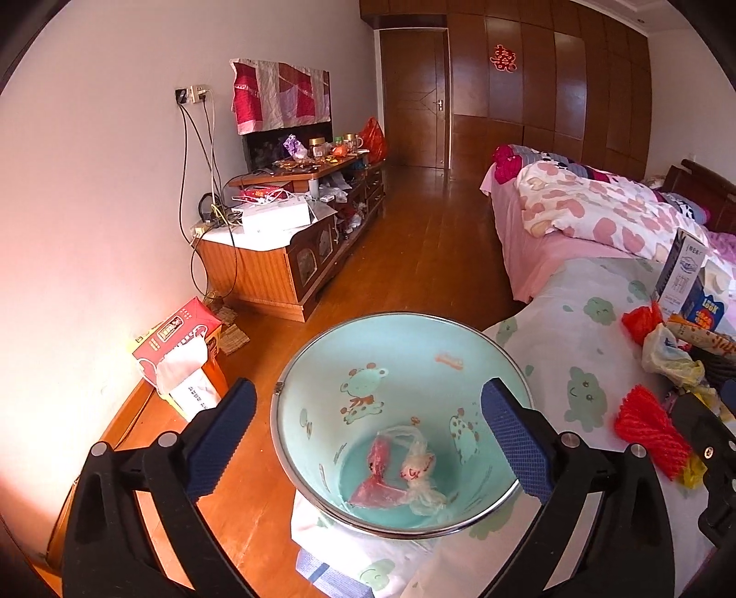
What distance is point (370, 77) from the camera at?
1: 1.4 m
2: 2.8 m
2
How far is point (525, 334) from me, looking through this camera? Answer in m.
0.3 m
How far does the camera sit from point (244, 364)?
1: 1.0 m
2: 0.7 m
1
